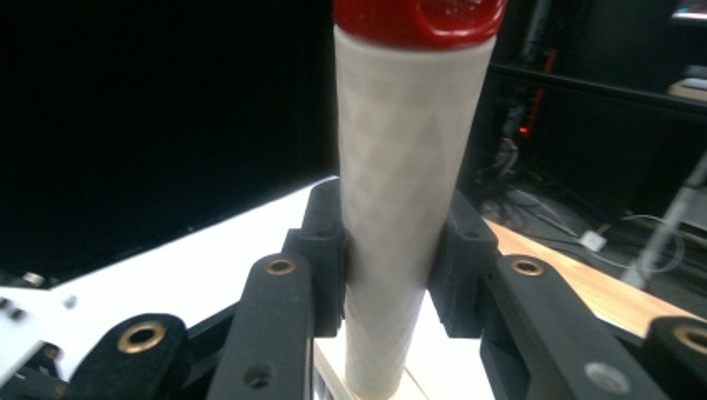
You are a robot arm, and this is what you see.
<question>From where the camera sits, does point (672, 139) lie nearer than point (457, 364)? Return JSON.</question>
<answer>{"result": false}</answer>
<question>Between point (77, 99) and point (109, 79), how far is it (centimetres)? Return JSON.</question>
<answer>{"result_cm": 4}</answer>
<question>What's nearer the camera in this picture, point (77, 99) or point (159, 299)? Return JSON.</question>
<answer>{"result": "point (159, 299)"}</answer>
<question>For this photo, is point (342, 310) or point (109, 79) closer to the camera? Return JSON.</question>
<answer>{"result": "point (342, 310)"}</answer>
